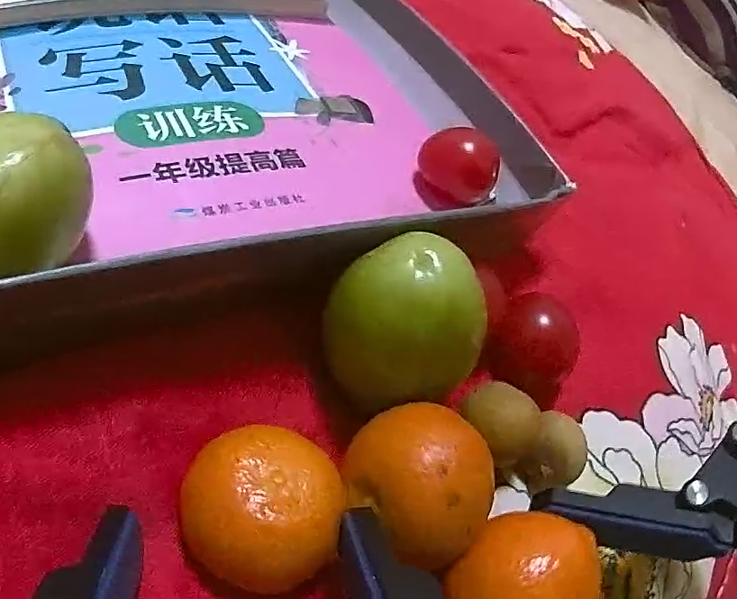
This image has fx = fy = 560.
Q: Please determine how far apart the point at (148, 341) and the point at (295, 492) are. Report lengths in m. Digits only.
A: 0.052
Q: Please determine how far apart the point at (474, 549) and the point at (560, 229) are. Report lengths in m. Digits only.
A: 0.157
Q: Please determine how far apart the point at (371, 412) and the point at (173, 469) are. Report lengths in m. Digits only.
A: 0.054
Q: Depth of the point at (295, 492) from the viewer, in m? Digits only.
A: 0.108
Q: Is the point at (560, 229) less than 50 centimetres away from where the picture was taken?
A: yes
